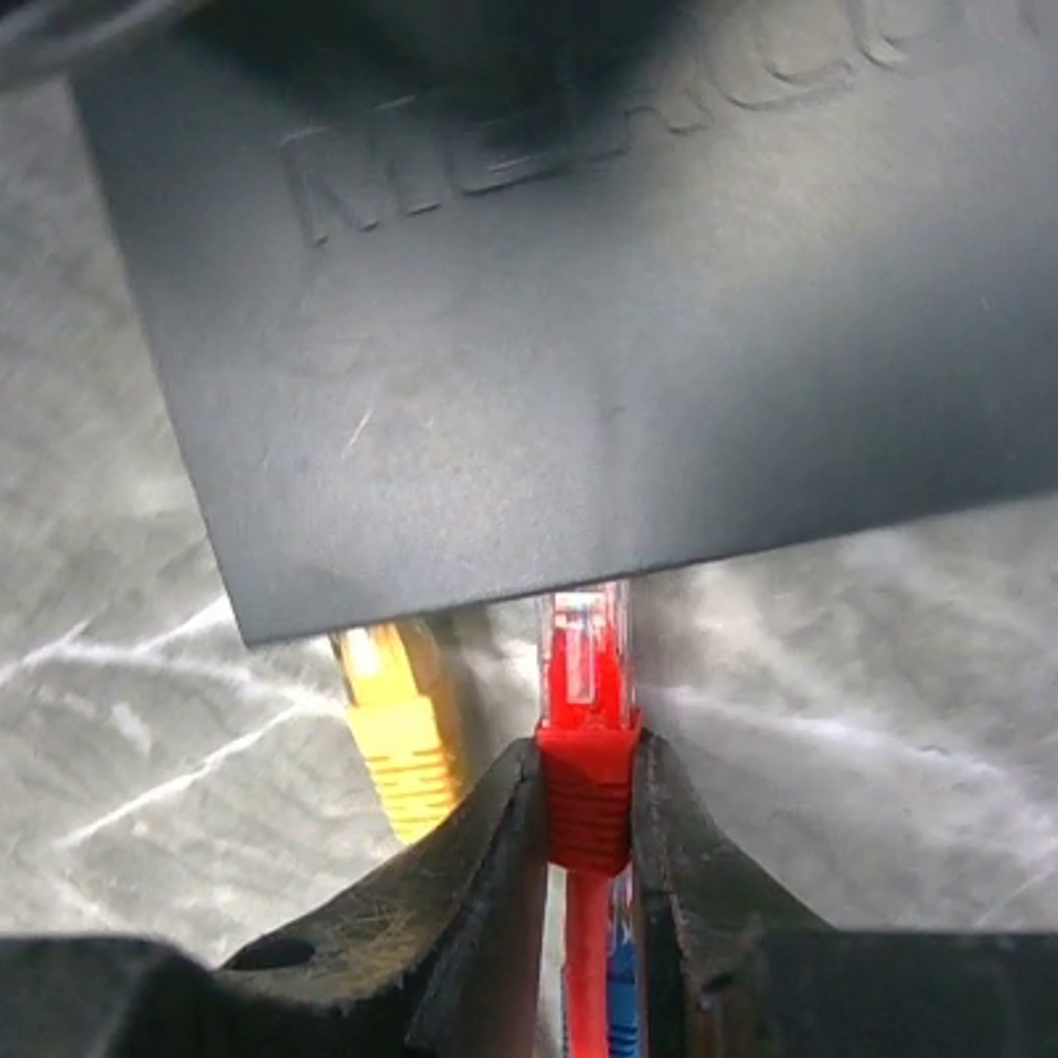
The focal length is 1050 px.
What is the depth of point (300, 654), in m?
0.160
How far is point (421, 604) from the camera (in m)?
0.126
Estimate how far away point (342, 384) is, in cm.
12.0
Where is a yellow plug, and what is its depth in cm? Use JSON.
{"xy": [403, 707], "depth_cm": 14.1}
